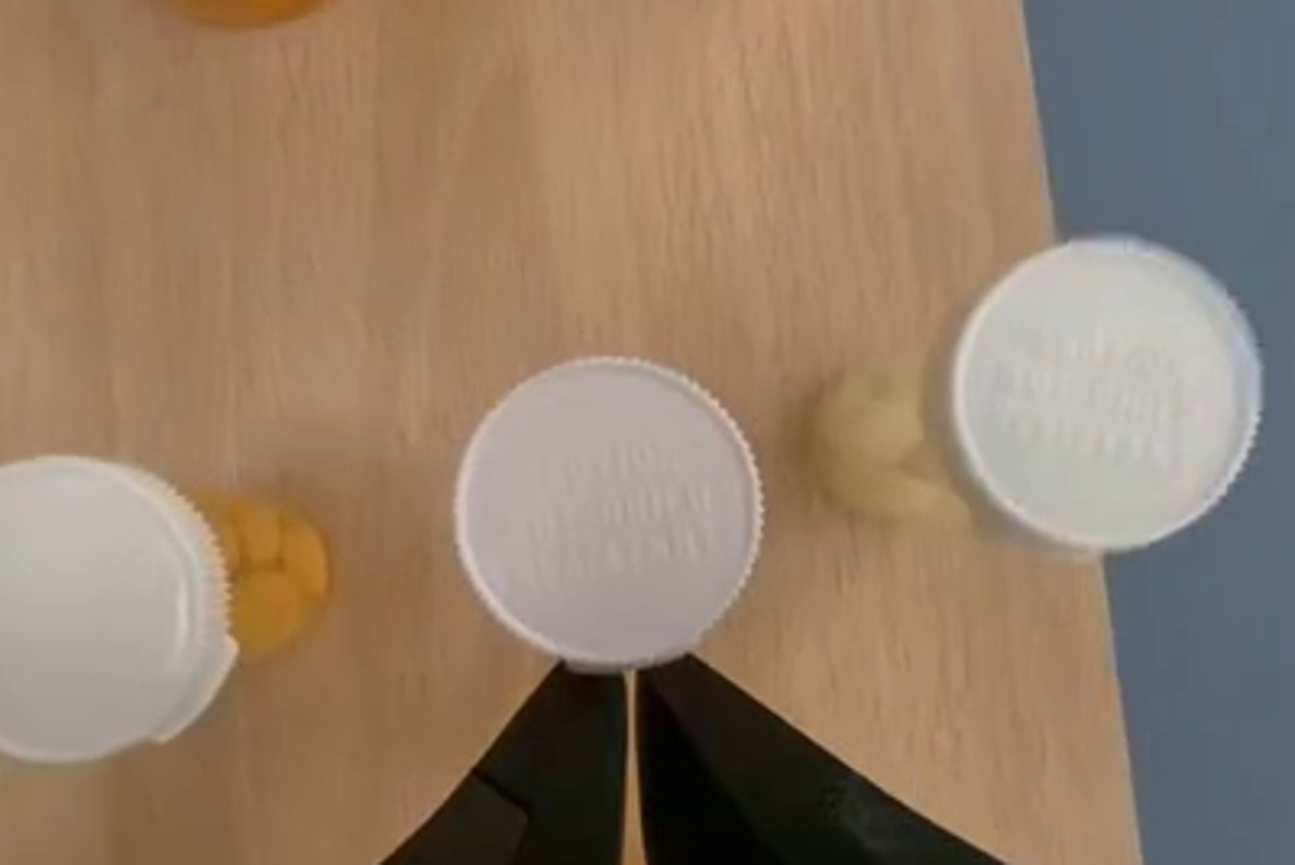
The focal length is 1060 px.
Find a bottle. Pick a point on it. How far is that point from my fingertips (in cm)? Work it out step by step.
Where the fingertips would meet: at (654, 704), depth ≈ 10.9 cm
Bottle: at (607, 510), depth ≈ 9.2 cm
Forward = object depth - fingertip depth = 9.2 - 10.9 = -1.7 cm
Right of the fingertips ≈ -0.6 cm
Down from the fingertips ≈ -2.0 cm
Distance = √(forward² + right² + down²) = √((-1.7)² + (-0.6)² + (-2.0)²) = 2.7 cm
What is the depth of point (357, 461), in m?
0.154
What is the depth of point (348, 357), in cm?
15.4
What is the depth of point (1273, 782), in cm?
19.0
